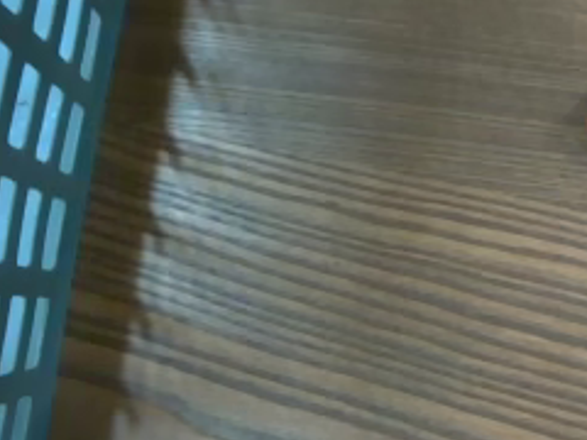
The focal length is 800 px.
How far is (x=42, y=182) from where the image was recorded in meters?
0.287

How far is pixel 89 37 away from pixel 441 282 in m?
0.168

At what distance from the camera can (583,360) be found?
31.1 cm

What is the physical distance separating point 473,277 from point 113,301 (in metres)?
0.153

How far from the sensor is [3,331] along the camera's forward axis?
0.887 ft

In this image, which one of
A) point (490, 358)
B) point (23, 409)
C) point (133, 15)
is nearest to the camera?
point (23, 409)

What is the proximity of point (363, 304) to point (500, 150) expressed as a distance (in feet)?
0.286

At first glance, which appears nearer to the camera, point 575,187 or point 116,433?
point 575,187

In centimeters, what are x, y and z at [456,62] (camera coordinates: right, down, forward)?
(7.1, -6.8, 33.8)

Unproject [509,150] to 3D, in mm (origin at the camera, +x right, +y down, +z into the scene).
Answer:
(92, -30, 329)

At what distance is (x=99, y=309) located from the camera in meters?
0.353

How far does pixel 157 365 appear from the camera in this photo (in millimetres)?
345

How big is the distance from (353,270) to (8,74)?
0.500 ft

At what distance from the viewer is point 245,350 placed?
339 mm

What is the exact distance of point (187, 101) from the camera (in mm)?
358

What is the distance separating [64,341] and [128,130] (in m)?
0.094

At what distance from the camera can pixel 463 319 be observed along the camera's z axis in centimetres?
32.3

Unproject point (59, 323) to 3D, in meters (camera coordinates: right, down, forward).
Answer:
(-0.091, 0.042, 0.332)

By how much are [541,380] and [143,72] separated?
0.218 meters

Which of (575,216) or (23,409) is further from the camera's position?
(575,216)

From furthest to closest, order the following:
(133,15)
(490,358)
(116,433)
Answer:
(133,15) → (116,433) → (490,358)

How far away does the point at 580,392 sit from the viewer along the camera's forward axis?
1.016 feet

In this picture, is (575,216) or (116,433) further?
(116,433)
